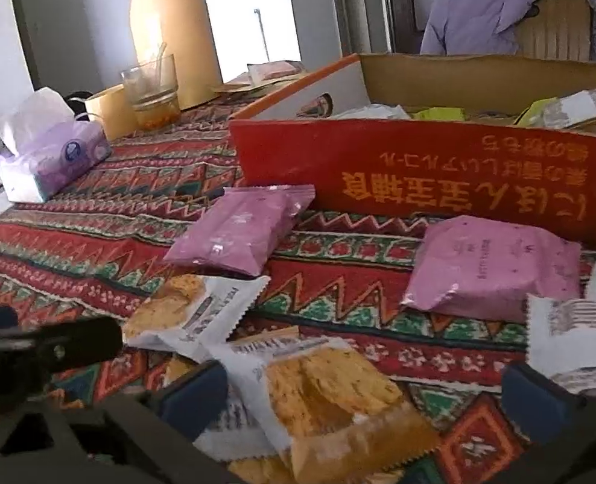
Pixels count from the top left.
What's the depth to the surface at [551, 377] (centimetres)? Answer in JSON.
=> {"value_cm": 13.9}
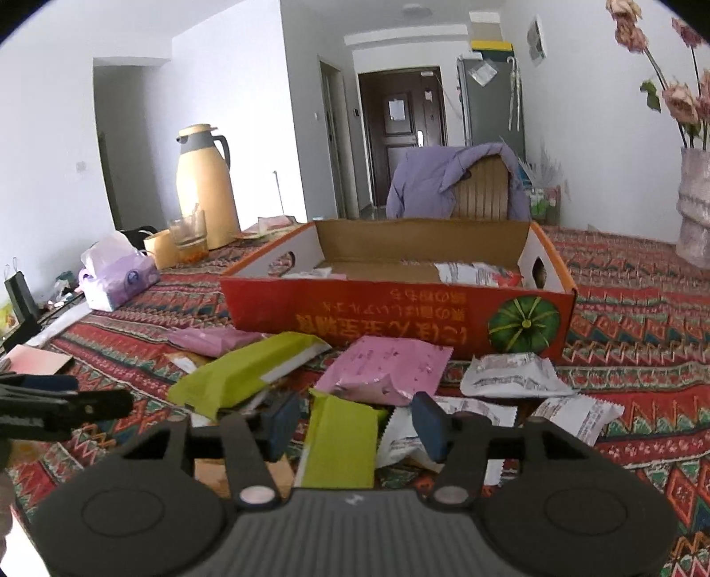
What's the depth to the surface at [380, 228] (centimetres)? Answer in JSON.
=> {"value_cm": 47.2}
